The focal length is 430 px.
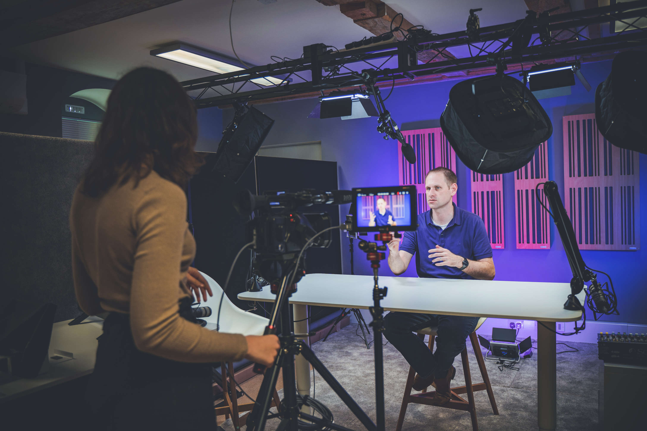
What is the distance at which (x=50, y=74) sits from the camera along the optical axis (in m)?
3.97

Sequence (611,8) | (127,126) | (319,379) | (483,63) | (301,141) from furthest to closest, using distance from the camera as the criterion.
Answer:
(301,141)
(319,379)
(483,63)
(611,8)
(127,126)

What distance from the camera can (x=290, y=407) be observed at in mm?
1306

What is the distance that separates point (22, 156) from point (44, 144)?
0.13 metres

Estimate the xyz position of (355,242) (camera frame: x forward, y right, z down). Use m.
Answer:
(4.95, 0.37, 0.32)

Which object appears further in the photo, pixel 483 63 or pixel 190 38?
pixel 190 38

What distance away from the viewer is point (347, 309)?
4.77 metres

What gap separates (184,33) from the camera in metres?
3.32

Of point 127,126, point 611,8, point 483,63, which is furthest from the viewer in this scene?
point 483,63

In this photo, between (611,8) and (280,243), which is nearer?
(280,243)

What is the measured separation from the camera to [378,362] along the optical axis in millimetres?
1355

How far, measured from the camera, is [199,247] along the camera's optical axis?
3.10 meters

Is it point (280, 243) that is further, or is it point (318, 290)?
point (318, 290)

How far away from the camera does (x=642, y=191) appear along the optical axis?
3.68 meters

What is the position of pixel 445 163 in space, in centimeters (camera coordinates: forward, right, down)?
(444, 127, -54)

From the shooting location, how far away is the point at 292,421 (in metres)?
1.32

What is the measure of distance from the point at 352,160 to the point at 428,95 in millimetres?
1080

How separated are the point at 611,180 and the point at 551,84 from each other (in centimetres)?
152

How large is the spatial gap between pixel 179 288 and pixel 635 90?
209cm

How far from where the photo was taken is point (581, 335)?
388 centimetres

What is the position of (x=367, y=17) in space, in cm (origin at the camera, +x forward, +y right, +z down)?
(277, 29, -129)

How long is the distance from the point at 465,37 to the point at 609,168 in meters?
2.19

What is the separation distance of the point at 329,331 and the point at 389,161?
1.93 metres
